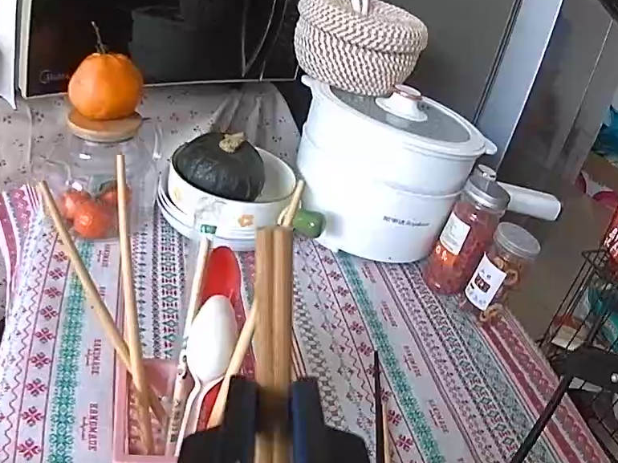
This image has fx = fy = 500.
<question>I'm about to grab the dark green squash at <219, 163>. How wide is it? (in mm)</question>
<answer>99 millimeters</answer>
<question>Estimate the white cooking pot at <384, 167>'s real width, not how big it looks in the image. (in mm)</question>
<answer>203 millimeters</answer>
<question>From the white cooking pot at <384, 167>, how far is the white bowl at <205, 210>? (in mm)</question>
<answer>198 millimeters</answer>
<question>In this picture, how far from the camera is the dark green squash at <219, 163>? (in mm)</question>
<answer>521 millimeters</answer>
